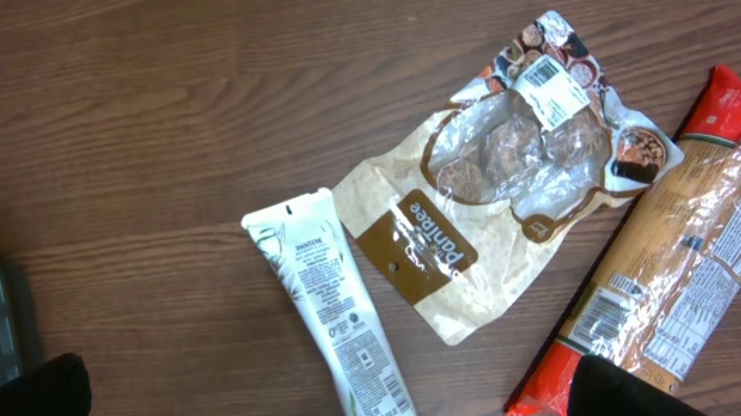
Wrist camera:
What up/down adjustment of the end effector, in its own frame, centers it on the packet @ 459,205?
66 mm down
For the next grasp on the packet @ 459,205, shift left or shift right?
right
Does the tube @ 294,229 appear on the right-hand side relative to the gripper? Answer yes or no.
no
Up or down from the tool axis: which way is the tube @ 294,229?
down
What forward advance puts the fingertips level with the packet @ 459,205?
around 235 mm
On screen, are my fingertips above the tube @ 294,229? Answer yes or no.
no
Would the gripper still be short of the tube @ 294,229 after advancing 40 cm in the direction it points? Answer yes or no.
no
